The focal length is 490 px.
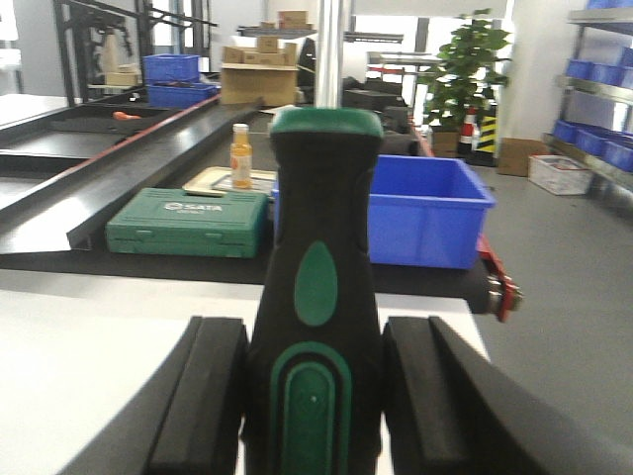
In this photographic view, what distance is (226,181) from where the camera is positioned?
1607mm

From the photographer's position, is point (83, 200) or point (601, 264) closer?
point (83, 200)

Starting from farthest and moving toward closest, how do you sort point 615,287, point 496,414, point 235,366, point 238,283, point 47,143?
point 615,287 → point 47,143 → point 238,283 → point 235,366 → point 496,414

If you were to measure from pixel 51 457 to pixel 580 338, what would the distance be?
2192 millimetres

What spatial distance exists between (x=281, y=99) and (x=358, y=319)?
303.0 centimetres

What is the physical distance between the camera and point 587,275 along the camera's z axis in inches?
109.38

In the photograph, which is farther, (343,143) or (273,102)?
(273,102)

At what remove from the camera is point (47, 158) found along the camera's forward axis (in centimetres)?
200.1

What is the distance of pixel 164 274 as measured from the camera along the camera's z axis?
3.645ft

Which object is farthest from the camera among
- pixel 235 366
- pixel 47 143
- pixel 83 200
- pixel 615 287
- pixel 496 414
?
pixel 615 287

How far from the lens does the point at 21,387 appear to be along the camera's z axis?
2.563ft

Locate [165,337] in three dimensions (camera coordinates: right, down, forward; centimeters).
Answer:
(-27.6, 21.5, 90.8)

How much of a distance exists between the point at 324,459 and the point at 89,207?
1.359m

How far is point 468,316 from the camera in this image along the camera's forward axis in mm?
996

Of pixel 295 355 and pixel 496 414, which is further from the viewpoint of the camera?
pixel 295 355

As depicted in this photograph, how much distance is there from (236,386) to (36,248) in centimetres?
112.2

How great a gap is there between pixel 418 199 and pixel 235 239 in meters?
0.414

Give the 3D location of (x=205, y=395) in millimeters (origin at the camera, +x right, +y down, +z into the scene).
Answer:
(-18, 29, 82)

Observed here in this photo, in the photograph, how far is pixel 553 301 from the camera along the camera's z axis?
8.204 ft

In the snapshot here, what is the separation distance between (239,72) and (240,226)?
6.637 ft

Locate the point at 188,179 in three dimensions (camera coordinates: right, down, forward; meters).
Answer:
(-0.422, -0.139, 1.633)

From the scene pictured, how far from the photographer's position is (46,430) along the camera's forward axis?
2.303ft

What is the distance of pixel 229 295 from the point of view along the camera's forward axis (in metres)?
1.053
